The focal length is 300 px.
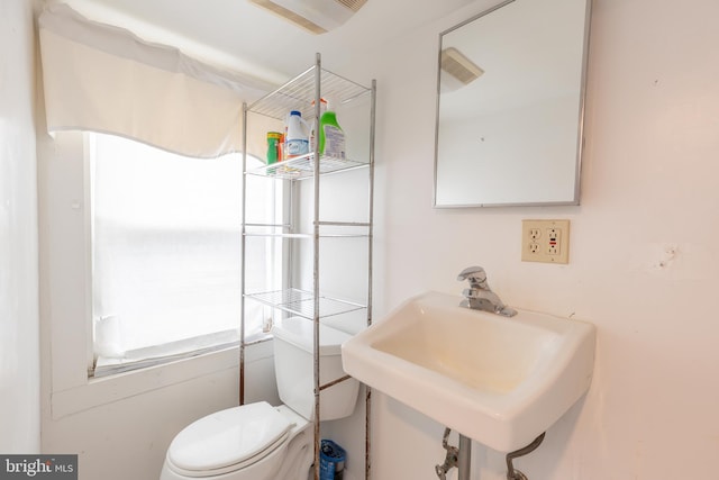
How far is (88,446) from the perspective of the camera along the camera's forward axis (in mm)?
1159

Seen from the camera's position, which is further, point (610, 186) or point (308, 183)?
point (308, 183)

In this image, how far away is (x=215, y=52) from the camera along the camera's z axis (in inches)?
54.7

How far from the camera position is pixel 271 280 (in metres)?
1.75

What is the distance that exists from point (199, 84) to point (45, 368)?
125 centimetres

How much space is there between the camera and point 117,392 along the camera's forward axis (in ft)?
4.01

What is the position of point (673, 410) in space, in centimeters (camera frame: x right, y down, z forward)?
(72, 39, 69)

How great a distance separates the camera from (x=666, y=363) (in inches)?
27.4

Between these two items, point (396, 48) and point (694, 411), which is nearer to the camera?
point (694, 411)

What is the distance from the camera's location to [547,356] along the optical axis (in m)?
0.69

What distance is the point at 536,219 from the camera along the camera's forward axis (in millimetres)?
874

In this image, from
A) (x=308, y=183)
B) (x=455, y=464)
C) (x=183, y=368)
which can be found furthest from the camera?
(x=308, y=183)

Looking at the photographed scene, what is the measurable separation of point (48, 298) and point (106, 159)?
0.57 meters

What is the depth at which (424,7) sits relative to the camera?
3.45 feet

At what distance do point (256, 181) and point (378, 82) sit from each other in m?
0.82

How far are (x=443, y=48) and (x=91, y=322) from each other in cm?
169

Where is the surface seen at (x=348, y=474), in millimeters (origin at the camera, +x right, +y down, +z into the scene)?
(-50, 1108, 1423)

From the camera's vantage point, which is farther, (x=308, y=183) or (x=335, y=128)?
(x=308, y=183)

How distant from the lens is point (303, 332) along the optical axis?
1.35 meters

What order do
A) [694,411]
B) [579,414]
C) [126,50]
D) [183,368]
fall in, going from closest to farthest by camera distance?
[694,411], [579,414], [126,50], [183,368]

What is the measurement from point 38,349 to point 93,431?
1.29 feet

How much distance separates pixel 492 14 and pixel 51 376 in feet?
6.38

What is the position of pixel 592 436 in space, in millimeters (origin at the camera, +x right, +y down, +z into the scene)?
(610, 514, 789)
